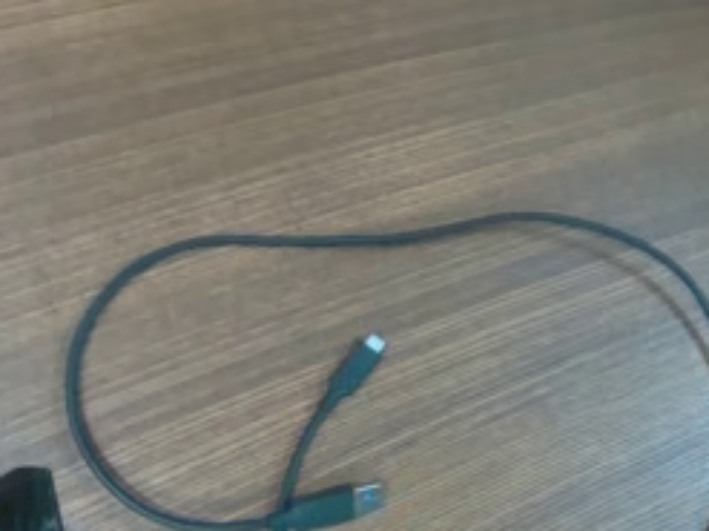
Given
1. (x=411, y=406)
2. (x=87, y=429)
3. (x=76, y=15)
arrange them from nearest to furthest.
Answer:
1. (x=87, y=429)
2. (x=411, y=406)
3. (x=76, y=15)

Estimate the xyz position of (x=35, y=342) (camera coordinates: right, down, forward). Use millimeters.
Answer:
(-130, 31, 396)

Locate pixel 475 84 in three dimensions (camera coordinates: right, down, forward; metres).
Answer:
(0.065, -0.096, 0.487)

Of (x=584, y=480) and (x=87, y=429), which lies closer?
(x=87, y=429)

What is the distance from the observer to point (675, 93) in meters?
0.51

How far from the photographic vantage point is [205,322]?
16.25 inches

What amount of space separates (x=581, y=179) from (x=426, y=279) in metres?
0.11

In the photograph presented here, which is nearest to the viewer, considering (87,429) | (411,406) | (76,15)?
(87,429)

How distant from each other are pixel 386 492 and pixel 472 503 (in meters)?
0.04

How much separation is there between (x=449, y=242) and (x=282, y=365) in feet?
0.33

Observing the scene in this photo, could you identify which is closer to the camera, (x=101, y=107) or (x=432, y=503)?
(x=432, y=503)

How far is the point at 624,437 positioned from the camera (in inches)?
17.04

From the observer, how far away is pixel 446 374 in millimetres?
426

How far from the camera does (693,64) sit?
0.52 meters

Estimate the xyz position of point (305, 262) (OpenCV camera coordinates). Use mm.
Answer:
(-21, -2, 432)

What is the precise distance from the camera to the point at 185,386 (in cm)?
40.2

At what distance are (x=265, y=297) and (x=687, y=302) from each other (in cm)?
21.3

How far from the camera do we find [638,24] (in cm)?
52.5

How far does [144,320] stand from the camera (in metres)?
0.41

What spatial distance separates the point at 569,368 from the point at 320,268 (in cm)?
12.7

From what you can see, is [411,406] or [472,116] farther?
[472,116]

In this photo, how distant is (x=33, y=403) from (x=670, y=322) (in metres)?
0.30

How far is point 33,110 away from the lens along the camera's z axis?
432mm
